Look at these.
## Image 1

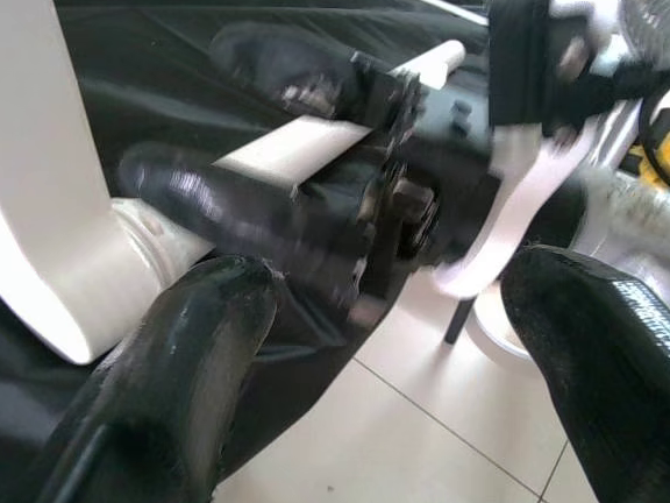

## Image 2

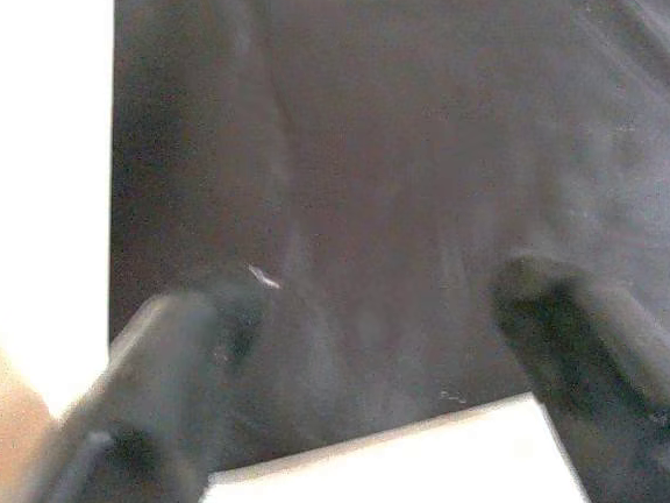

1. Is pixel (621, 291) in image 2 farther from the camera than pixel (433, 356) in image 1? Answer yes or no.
No.
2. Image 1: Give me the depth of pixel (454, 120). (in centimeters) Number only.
11.9
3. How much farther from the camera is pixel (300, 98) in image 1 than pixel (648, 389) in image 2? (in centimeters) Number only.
9.1
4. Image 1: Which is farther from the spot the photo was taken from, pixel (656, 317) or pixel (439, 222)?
pixel (439, 222)
